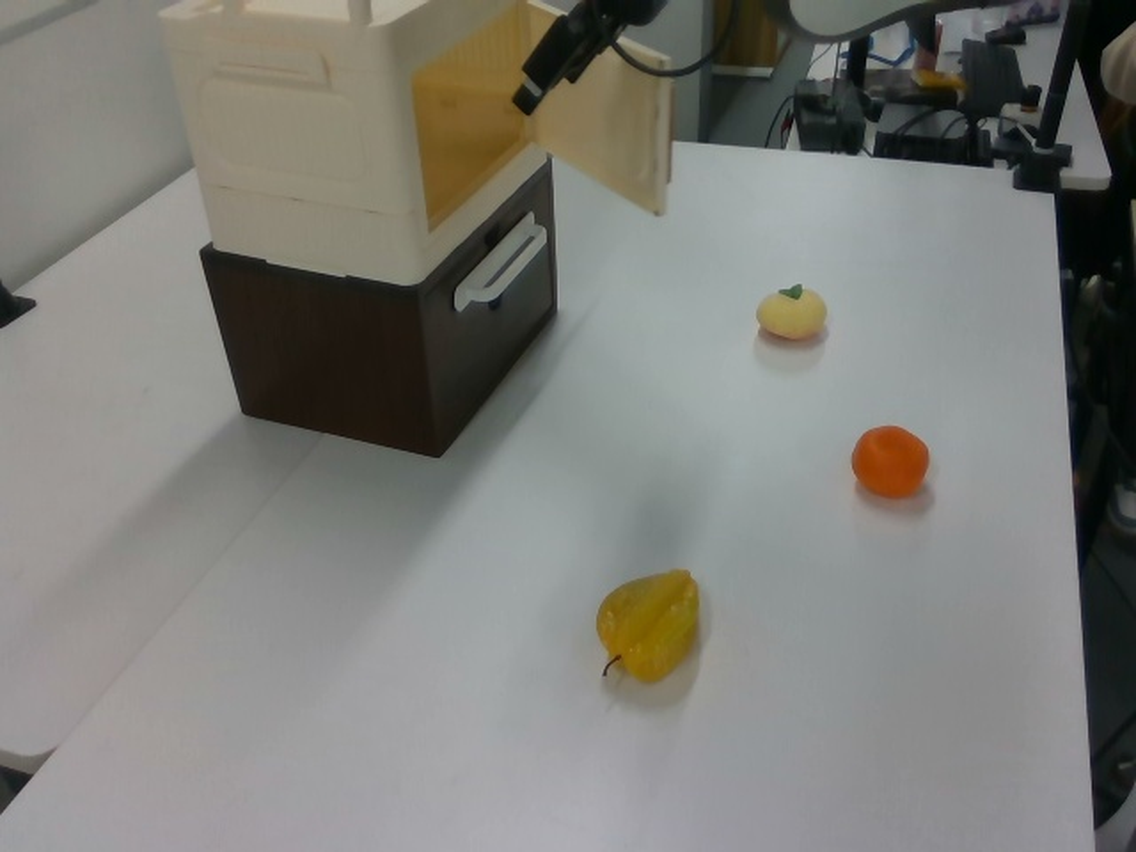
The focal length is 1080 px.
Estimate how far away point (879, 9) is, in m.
0.752
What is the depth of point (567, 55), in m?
0.874
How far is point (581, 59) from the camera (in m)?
0.908
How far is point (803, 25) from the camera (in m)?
0.764
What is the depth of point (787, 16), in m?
0.766
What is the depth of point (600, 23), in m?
0.882
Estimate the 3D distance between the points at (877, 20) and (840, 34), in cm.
2.6
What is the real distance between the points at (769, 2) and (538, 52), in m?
0.201
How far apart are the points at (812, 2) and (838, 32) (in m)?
0.035
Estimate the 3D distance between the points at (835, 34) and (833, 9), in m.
0.025
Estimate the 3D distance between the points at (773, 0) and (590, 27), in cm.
17.3
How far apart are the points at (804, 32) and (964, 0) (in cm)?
11.0
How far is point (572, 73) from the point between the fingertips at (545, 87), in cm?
4.0
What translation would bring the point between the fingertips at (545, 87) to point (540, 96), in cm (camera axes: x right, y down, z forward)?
-0.4, 2.2, -4.7
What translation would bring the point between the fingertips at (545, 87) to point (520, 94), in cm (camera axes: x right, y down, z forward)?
-2.0, 2.1, -4.7
